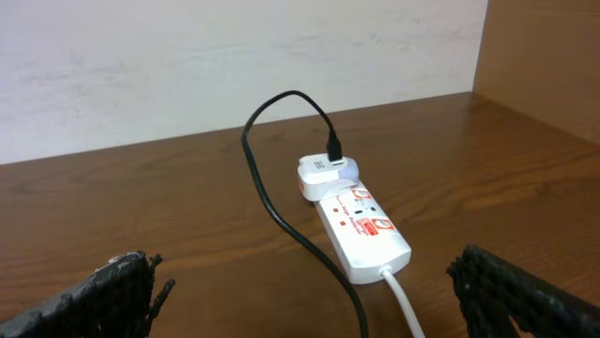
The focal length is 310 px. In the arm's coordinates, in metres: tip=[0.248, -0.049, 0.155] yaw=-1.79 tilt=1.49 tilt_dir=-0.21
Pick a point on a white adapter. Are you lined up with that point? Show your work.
White adapter: pixel (328, 177)
Spot straight below the gripper: below the image
Offset right in the image ≈ 0.023 m
Offset up in the image ≈ 0.226 m
Image right, in the arm's axes = (cos(yaw), sin(yaw)) = (cos(-1.79), sin(-1.79)) = (-0.217, -0.976)
Image up, in the arm's axes = (-sin(yaw), cos(yaw)) = (0.976, -0.217)
Move = offset right * image right + offset up * image up = 0.023 * (-0.217, -0.976) + 0.226 * (0.976, -0.217) = (0.216, -0.071) m
New position = tip + move = (0.248, -0.049) + (0.216, -0.071) = (0.464, -0.120) m
Length of the move = sqrt(0.216^2 + (-0.071)^2) = 0.227 m
Lined up (within 0.02 m)? 0.227 >= 0.02, so no
